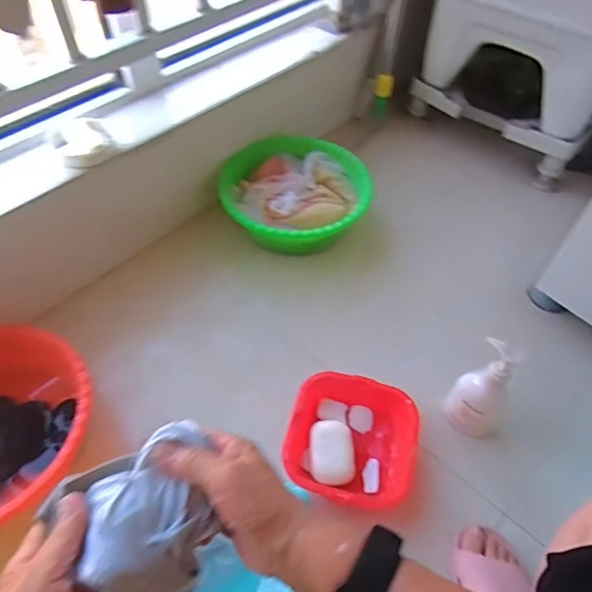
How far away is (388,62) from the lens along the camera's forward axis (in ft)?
3.85

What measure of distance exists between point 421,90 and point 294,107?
0.39 metres

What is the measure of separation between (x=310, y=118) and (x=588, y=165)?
762mm

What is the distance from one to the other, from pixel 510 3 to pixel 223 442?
41.36 inches

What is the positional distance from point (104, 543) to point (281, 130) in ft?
3.10

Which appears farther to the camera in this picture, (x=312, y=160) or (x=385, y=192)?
(x=385, y=192)

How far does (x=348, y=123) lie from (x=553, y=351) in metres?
0.78

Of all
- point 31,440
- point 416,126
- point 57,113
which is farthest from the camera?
point 416,126

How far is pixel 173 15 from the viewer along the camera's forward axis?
2.652ft

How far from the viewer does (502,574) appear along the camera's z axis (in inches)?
23.78

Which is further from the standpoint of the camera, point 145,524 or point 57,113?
point 57,113

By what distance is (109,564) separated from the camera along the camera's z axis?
29.5cm

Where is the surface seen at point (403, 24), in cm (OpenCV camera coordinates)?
(26.2, -66.0, 115.7)

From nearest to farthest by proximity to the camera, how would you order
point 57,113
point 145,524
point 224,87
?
1. point 145,524
2. point 57,113
3. point 224,87

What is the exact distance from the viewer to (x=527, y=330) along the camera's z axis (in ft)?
3.19

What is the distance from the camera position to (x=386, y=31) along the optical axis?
1.13 metres

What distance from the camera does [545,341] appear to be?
3.089 feet

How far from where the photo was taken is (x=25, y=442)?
0.70 meters

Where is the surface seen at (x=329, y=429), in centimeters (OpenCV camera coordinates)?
(5.0, 20.2, 71.8)

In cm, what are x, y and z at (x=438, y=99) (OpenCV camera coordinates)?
(36.9, -51.0, 123.8)

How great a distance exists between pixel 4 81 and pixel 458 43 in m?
0.95

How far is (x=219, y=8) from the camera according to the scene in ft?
2.77

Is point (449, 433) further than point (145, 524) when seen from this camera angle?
Yes
